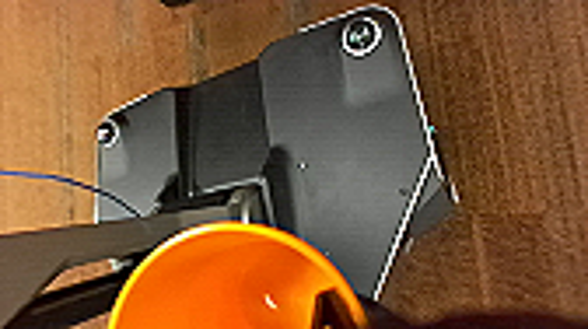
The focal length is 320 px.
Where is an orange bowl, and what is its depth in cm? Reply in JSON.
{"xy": [229, 285], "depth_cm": 16.5}
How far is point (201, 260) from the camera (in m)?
0.151
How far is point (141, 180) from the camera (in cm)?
60.8
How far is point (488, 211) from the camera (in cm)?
62.7
